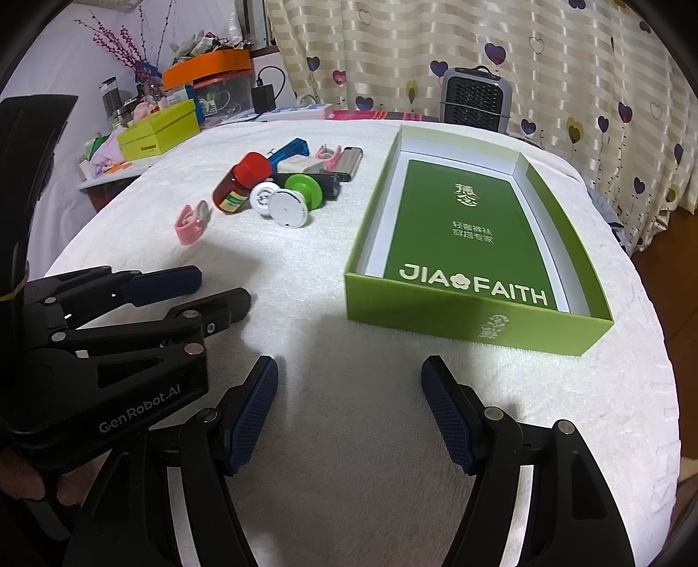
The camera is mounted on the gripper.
Figure out whether the point at (x=441, y=314) or the point at (x=252, y=397) is nearer the camera.
point at (x=252, y=397)
Figure out whether the point at (x=344, y=189) or the green box at (x=476, y=323) is nearer the camera.
green box at (x=476, y=323)
Figure out whether the point at (x=365, y=357) or the point at (x=221, y=161) is nearer the camera.
point at (x=365, y=357)
